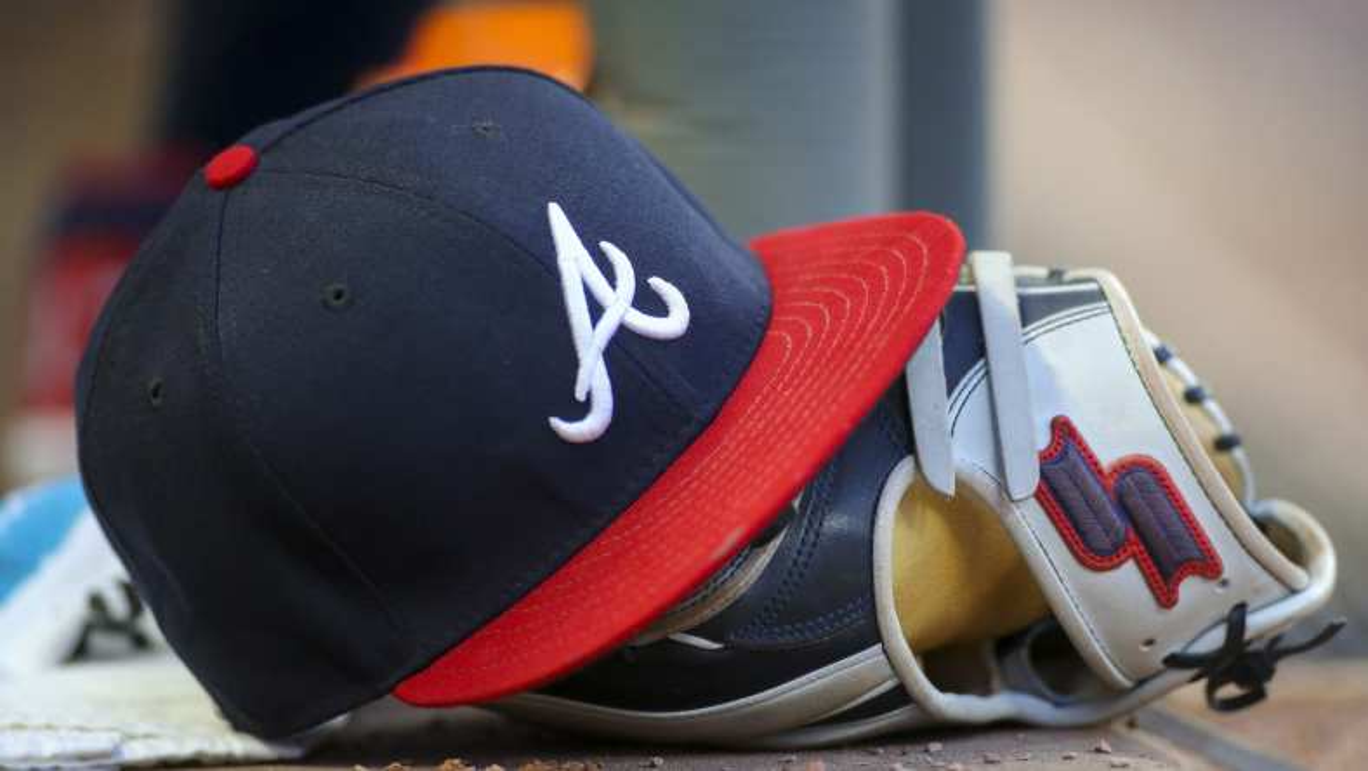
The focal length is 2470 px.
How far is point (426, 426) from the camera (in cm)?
66.4
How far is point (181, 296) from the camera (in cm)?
69.4
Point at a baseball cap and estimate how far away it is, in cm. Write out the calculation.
Location: (467, 395)
Endpoints: (92, 492), (960, 256)
Size in the image = sqrt((960 - 92)^2 + (492 - 256)^2) = 900 px
Real size: about 24.6 cm
Distance from the camera = focal length * real size / size in the image = 2470 * 24.6 / 900 = 67.5 cm
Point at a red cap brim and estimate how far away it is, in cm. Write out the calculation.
Location: (733, 459)
Endpoints: (452, 704), (947, 224)
Size in the image = sqrt((947 - 452)^2 + (704 - 224)^2) = 690 px
Real size: about 18.6 cm
Distance from the camera = focal length * real size / size in the image = 2470 * 18.6 / 690 = 66.6 cm
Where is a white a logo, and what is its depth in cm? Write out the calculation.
Location: (606, 323)
Endpoints: (601, 434), (603, 242)
Size in the image = sqrt((603 - 601)^2 + (434 - 242)^2) = 192 px
Real size: about 5.3 cm
Distance from the camera = focal length * real size / size in the image = 2470 * 5.3 / 192 = 68.2 cm
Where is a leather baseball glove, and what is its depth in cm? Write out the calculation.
Location: (990, 551)
Endpoints: (504, 711), (1240, 454)
Size in the image = sqrt((1240 - 504)^2 + (711 - 454)^2) = 780 px
Real size: about 22.4 cm
Distance from the camera = focal length * real size / size in the image = 2470 * 22.4 / 780 = 70.9 cm
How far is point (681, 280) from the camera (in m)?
0.698
